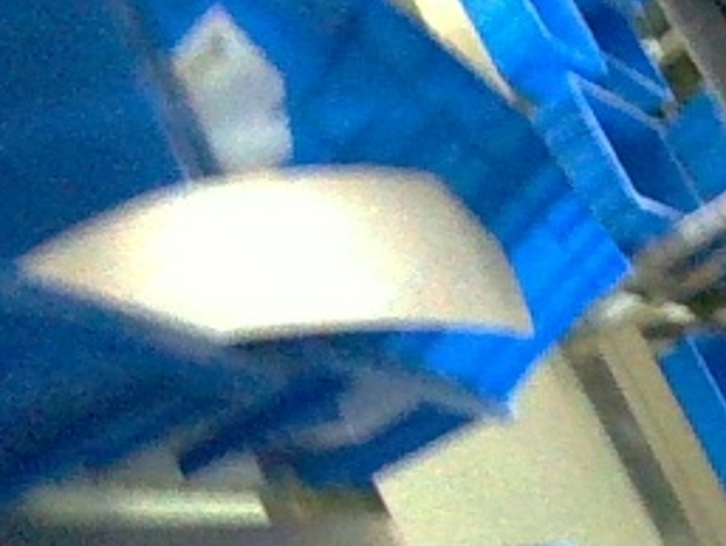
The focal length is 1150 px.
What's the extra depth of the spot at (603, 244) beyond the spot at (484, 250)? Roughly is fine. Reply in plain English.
Depth-wise, the spot at (603, 244) exceeds the spot at (484, 250) by 0.14 meters.
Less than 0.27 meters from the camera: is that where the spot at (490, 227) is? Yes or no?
No.
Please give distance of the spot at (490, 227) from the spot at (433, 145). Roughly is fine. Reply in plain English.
Measured in 3D, the distance from the spot at (490, 227) to the spot at (433, 145) is 0.06 meters.
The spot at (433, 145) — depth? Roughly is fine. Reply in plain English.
The spot at (433, 145) appears at a camera distance of 0.64 meters.
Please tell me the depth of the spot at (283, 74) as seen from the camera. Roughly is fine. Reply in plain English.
The camera depth at the spot at (283, 74) is 0.68 meters.
